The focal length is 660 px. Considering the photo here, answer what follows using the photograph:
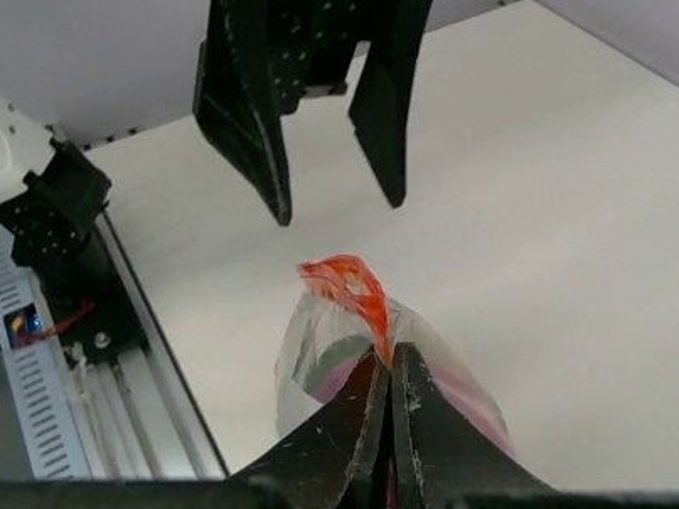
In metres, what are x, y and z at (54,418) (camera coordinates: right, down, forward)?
(-0.236, 0.138, 0.573)

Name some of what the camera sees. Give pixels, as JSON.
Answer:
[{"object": "strip", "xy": [349, 282]}]

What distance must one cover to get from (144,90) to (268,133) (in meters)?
0.65

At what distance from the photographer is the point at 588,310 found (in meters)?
0.59

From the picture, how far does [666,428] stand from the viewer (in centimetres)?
50.4

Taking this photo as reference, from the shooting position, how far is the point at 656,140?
75.7 cm

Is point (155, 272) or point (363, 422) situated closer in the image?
point (363, 422)

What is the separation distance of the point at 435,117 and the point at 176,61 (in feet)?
1.17

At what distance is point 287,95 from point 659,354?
0.40 m

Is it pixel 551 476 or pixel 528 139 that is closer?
pixel 551 476

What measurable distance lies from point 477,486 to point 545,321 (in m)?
0.55

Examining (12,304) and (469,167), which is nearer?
(12,304)

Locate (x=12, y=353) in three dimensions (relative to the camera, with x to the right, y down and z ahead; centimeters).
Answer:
(-29.5, 9.0, 62.7)

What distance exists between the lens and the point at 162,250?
706 mm

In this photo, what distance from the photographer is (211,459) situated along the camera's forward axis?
1.747 feet

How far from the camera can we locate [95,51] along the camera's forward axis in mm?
849

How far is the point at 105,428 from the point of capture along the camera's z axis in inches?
22.10

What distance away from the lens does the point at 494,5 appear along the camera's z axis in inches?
43.13
